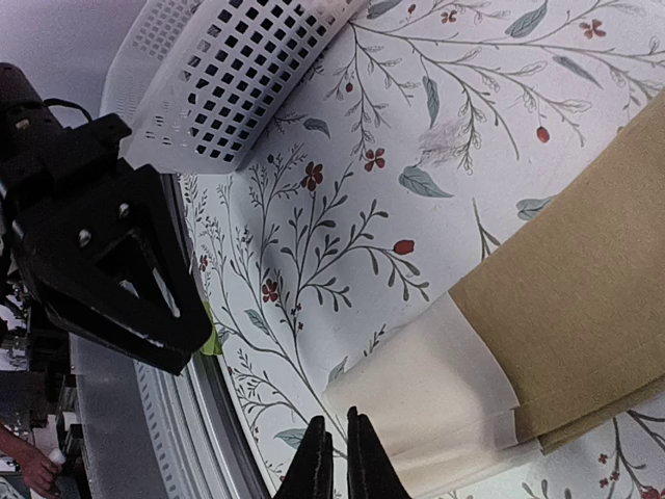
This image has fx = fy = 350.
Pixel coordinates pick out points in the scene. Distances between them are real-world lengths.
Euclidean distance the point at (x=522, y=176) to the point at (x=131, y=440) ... 18.1 inches
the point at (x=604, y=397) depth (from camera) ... 3.6 inches
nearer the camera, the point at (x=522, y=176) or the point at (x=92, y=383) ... the point at (x=522, y=176)
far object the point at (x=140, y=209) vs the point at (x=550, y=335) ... the point at (x=140, y=209)
